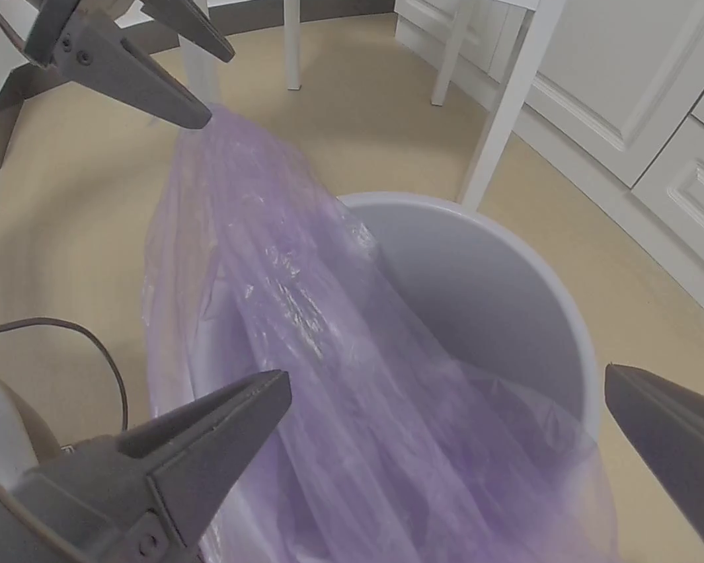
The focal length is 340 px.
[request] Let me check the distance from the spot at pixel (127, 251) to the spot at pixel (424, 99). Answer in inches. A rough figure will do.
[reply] 26 inches
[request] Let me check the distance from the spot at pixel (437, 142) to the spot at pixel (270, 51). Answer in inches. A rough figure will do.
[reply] 21 inches
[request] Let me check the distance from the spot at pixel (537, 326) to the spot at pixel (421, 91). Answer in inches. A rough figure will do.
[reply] 27 inches
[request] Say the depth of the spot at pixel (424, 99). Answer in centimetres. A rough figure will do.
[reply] 70 centimetres
